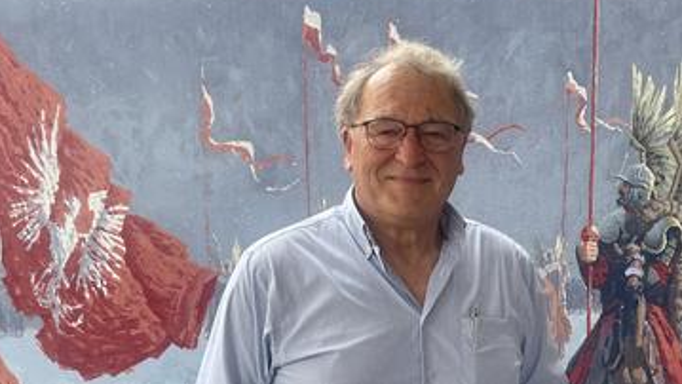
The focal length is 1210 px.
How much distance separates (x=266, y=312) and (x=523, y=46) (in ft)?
4.52

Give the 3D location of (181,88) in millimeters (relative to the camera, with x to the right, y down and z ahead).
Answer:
(-348, -227, 2682)

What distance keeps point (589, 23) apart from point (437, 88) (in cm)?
131

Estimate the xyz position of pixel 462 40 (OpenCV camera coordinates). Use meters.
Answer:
(0.28, -0.35, 2.80)

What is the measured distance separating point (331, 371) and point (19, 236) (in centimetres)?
124

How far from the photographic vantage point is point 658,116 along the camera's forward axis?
2.90m

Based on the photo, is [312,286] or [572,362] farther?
[572,362]

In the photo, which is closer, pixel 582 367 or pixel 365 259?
pixel 365 259

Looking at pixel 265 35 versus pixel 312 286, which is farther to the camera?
pixel 265 35

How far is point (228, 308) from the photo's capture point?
167cm

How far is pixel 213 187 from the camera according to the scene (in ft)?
8.89

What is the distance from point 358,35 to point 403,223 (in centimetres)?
113

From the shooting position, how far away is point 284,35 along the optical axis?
2712 millimetres

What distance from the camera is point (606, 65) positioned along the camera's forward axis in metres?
2.87

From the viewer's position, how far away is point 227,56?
2.69m

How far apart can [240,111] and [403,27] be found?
0.42 m

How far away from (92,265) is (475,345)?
1.24 metres

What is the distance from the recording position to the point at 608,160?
114 inches

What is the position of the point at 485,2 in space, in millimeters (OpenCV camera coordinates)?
(336, -440, 2800)

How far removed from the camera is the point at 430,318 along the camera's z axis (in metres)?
1.67

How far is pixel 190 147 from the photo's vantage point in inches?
106
